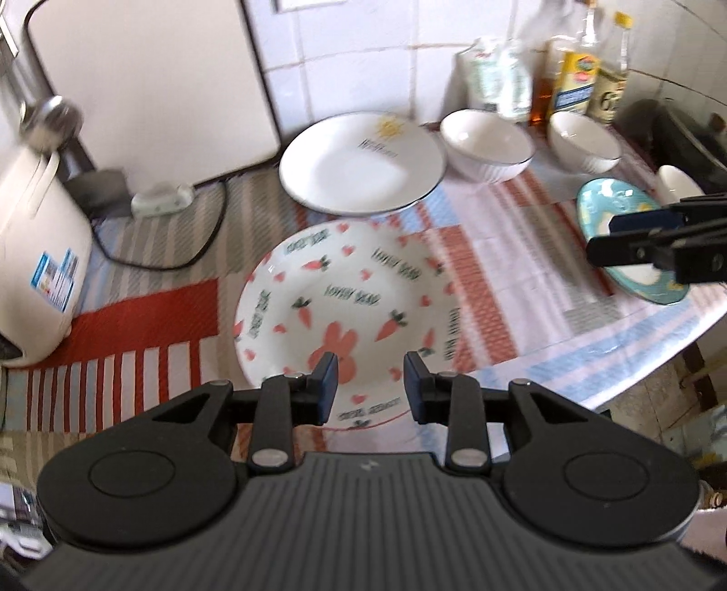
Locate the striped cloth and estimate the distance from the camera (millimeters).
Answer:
(491, 291), 327 millimeters

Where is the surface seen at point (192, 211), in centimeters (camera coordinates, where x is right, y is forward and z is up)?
(-23.3, 40.6, 9.3)

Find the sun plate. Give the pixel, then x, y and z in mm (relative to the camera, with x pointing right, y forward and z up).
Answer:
(361, 162), at (-7, 426, 154)

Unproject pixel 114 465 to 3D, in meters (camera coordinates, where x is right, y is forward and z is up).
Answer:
(-0.051, 0.047, -0.038)

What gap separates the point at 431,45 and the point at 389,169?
193mm

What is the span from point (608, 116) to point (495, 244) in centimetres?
37.9

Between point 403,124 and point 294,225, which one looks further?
point 403,124

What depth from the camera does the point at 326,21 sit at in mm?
322

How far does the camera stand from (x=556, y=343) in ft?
0.963

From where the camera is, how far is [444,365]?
0.261 meters

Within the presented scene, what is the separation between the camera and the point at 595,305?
0.311 metres

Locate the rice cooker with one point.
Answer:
[38, 258]

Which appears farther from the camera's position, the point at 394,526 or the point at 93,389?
the point at 93,389

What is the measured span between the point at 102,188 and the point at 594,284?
661mm

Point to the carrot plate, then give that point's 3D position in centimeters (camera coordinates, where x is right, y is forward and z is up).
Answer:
(344, 309), at (-2.0, 31.2, -2.7)

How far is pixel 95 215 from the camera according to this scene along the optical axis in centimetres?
40.7

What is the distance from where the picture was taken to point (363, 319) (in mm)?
307

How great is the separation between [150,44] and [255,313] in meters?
0.331

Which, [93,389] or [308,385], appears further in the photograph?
[93,389]

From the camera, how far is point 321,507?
0.156ft

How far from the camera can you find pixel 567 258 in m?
0.344
